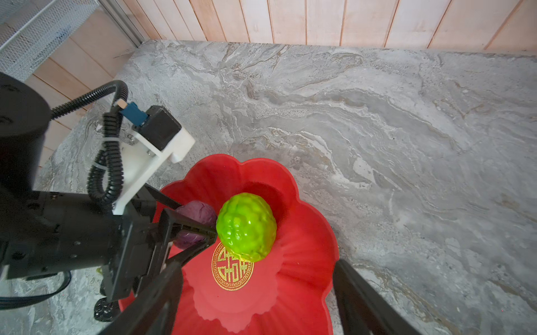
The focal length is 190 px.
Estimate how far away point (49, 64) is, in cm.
48.4
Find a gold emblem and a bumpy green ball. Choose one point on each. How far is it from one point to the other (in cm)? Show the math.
Gold emblem: pixel (232, 270), depth ≈ 24.4 cm
Bumpy green ball: pixel (247, 221), depth ≈ 19.2 cm
Gap across the image ≈ 7.8 cm
Depth gap = 24.4 − 19.2 = 5.2 cm
Total distance = √(gap across the image² + depth gap²) = √(7.8² + 5.2²) = 9.4 cm
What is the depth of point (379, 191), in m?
0.234
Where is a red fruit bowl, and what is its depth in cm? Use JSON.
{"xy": [265, 297], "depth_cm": 22.1}
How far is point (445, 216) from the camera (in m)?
0.206
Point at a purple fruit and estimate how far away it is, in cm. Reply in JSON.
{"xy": [196, 211], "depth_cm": 23.7}
